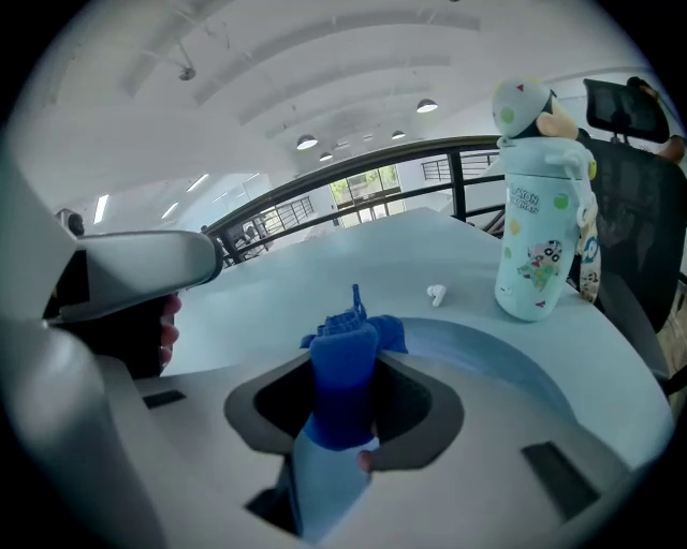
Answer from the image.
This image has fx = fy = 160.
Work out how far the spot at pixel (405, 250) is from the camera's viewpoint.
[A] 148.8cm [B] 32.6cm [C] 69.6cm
[B]
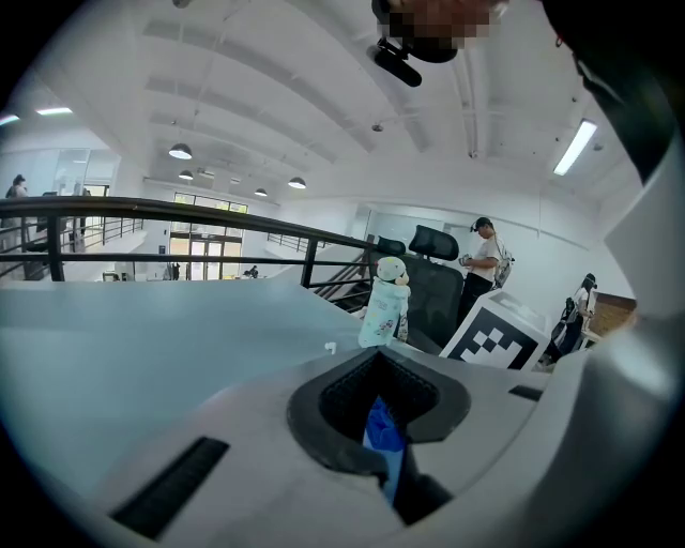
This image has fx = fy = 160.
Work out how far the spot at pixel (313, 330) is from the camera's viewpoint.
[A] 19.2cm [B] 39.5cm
[B]
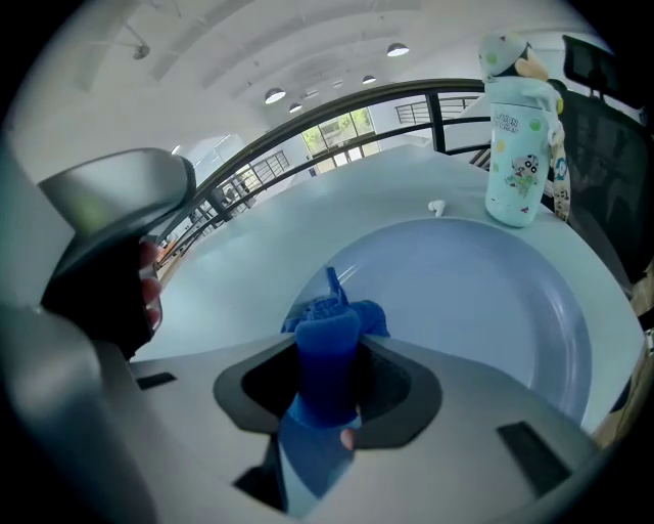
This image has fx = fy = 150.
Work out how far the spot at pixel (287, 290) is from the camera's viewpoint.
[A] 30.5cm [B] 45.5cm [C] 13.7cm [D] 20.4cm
[D]
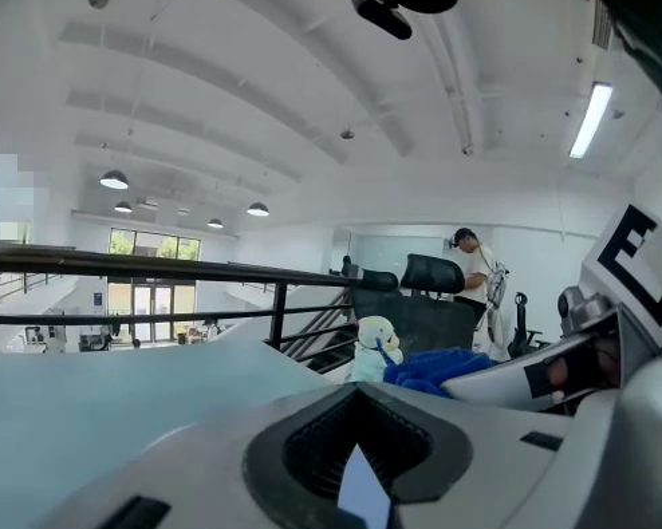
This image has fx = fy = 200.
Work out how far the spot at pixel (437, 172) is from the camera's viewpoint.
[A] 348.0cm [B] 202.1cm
[A]
